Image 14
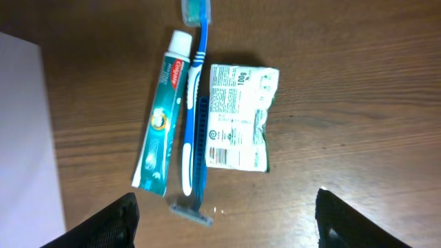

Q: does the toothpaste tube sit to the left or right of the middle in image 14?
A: Left.
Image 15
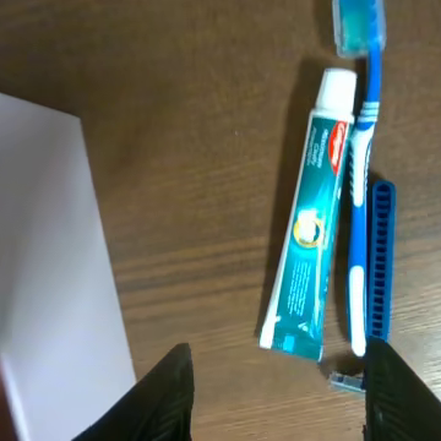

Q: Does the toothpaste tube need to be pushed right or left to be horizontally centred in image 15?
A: Left.
